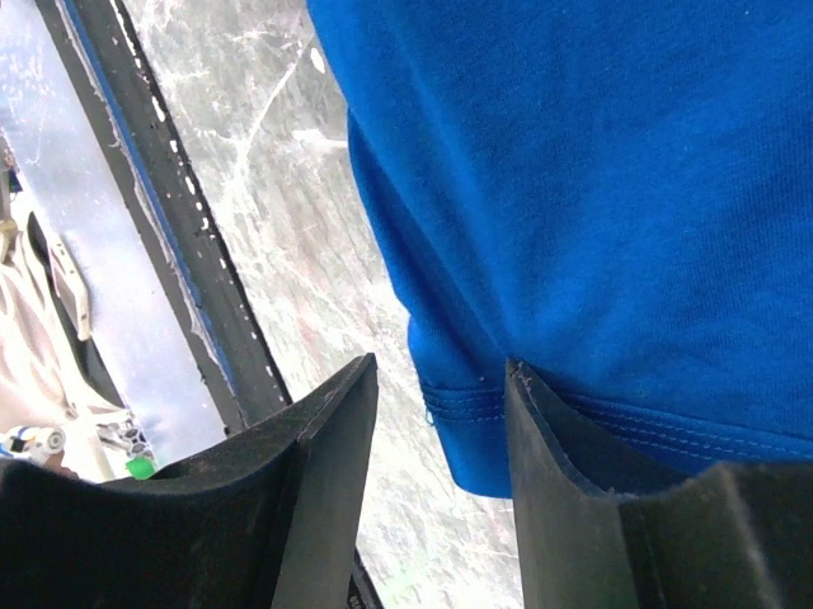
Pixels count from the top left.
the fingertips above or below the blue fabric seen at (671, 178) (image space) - below
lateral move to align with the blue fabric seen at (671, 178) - 0.044 m right
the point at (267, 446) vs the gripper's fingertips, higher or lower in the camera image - lower
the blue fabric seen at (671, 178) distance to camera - 0.097 m
